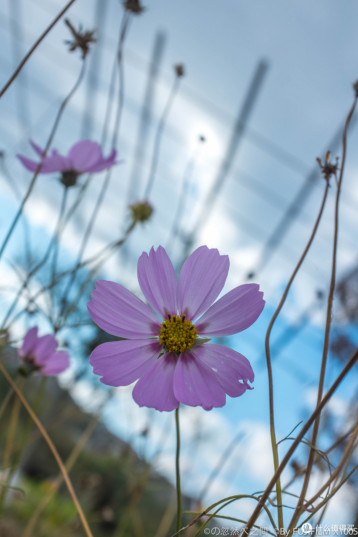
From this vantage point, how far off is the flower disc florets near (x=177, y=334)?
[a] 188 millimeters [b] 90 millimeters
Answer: [a] 188 millimeters
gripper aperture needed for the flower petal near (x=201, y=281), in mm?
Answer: 17 millimeters
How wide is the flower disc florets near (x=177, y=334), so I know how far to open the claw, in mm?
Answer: 15 millimeters
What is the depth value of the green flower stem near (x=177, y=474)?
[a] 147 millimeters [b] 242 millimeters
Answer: [a] 147 millimeters
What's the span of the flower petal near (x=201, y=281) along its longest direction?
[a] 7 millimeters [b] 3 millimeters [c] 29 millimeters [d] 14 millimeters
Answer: [c] 29 millimeters
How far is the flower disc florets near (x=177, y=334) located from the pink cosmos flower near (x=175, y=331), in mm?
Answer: 2 millimeters
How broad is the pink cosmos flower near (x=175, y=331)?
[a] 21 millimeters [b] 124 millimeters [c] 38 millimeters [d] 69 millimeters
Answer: [d] 69 millimeters
